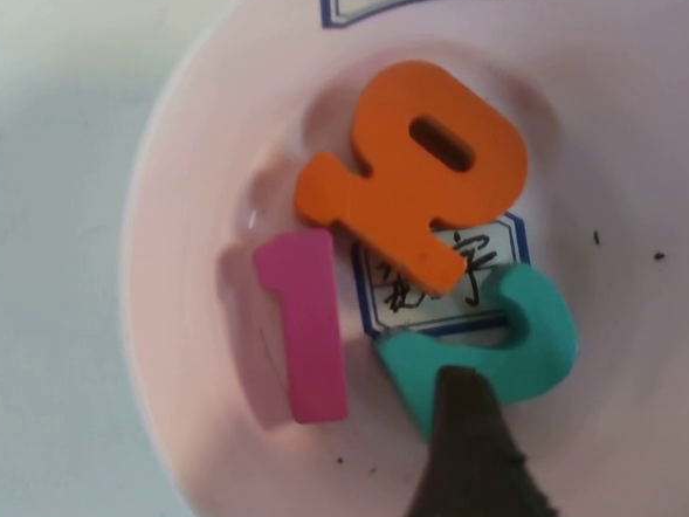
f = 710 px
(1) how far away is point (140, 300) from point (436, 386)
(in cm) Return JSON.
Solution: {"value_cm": 4.6}
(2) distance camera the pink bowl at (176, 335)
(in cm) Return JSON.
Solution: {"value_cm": 11.3}
